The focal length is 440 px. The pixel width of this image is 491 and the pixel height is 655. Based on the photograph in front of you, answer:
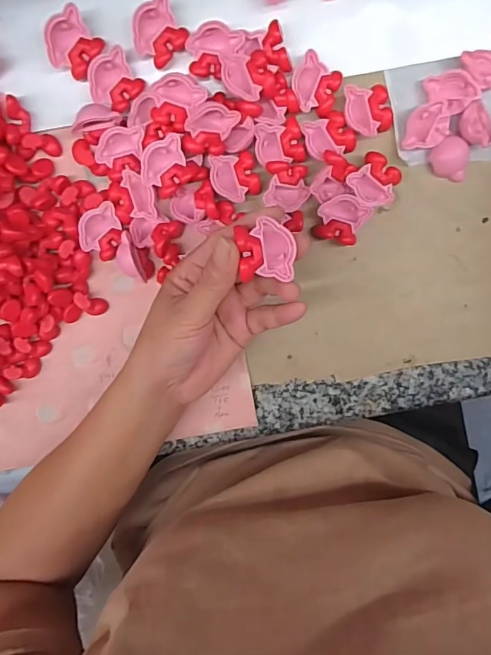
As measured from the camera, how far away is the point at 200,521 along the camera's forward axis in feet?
0.925

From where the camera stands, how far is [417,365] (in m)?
0.357

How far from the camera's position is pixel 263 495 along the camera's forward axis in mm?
318

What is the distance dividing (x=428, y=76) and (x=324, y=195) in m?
0.113

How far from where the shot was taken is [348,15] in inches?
12.30

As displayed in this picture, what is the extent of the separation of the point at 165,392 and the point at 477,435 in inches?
40.77

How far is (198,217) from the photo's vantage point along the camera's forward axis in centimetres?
31.8

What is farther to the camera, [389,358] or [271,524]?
[389,358]

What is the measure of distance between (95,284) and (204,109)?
152mm

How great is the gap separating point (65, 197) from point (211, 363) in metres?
0.163

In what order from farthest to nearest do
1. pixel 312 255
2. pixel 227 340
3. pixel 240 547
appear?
1. pixel 312 255
2. pixel 227 340
3. pixel 240 547

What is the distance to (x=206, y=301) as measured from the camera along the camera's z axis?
26.0 centimetres

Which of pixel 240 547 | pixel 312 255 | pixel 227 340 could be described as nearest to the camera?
pixel 240 547

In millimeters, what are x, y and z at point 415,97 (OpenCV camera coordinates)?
(125, -169, 327)

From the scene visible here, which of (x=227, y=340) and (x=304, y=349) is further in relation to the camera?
(x=304, y=349)

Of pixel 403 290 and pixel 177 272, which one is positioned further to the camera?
pixel 403 290

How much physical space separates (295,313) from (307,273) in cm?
8.5

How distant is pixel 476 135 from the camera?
1.038ft

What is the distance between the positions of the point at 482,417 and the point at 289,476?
940 mm

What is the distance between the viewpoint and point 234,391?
35.6 centimetres

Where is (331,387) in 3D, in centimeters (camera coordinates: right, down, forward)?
(6.9, 4.8, 35.9)

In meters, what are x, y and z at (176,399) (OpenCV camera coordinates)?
(-0.047, 0.049, 0.304)

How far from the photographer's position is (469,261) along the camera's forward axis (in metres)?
0.346
